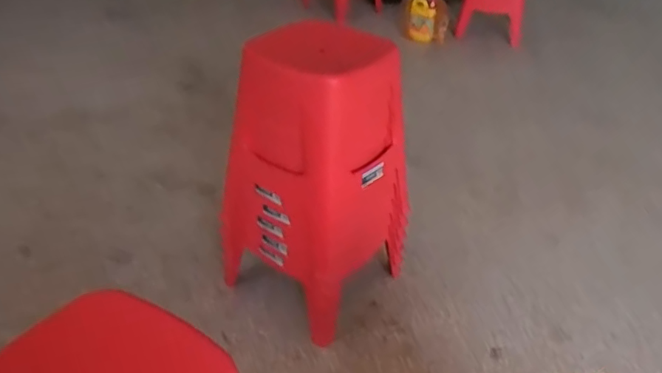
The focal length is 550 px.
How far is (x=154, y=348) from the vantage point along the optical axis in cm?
69.9

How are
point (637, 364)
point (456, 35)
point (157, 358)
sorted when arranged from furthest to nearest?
point (456, 35) > point (637, 364) > point (157, 358)

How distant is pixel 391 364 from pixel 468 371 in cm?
18.6

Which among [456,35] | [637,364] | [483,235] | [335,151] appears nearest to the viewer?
[335,151]

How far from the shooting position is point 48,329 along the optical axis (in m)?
0.717

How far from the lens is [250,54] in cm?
107.3

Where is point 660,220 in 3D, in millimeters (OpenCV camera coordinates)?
(1025, 105, 1703)

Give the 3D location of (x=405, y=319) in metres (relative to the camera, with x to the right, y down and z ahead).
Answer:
(0.200, 0.356, 1.470)

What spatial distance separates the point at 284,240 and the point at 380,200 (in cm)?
24.9

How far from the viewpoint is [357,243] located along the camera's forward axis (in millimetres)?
1305

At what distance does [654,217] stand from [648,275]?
0.265m

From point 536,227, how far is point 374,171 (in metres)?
0.779

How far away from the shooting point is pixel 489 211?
180.9cm

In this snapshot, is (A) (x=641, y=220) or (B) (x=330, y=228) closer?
(B) (x=330, y=228)

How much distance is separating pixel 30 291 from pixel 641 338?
1680mm

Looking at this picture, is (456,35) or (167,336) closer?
(167,336)

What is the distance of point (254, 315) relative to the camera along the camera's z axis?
1486mm

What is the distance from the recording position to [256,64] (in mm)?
1086

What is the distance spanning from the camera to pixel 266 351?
1378mm

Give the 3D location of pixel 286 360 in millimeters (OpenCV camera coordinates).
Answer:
(-111, 429, 1355)

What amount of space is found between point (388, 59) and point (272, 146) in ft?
1.037

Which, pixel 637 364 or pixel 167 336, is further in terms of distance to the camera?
pixel 637 364

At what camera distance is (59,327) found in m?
0.716
